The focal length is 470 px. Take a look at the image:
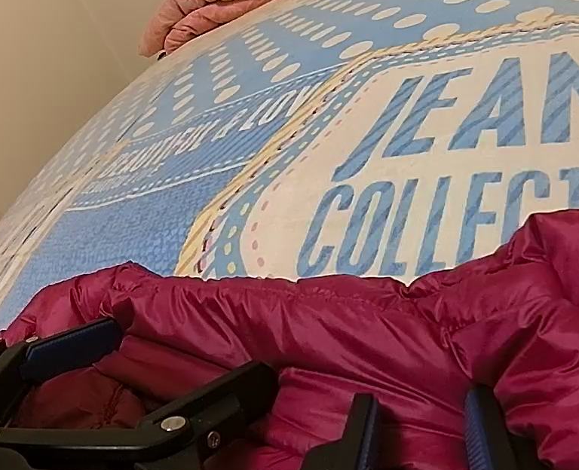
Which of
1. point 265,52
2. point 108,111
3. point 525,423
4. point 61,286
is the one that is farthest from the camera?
point 108,111

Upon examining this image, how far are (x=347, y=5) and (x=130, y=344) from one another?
0.507 m

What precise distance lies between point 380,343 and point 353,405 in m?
0.023

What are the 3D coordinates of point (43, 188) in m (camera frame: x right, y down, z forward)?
(-0.436, -0.089, 0.724)

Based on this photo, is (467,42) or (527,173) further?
(467,42)

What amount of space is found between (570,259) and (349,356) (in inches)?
2.62

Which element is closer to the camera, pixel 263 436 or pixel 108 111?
pixel 263 436

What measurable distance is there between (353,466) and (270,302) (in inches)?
2.97

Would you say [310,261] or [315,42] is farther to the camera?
[315,42]

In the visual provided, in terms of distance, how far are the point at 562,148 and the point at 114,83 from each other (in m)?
2.183

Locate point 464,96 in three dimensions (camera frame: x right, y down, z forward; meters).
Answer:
(0.088, -0.075, 0.224)

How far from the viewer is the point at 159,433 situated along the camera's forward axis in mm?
109

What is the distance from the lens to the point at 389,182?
199 mm

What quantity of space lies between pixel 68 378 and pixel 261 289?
0.095 meters

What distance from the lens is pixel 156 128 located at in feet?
1.682

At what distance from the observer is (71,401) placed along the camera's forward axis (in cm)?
16.4

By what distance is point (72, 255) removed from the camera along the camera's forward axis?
0.352 meters

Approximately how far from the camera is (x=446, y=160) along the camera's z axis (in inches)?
7.45

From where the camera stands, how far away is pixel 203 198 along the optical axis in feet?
0.940

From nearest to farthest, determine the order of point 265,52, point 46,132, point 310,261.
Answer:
point 310,261 < point 265,52 < point 46,132

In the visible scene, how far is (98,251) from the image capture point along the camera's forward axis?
32.3 centimetres

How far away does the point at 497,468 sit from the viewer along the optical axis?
0.071m

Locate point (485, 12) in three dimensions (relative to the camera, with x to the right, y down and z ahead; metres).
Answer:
(0.143, -0.184, 0.316)
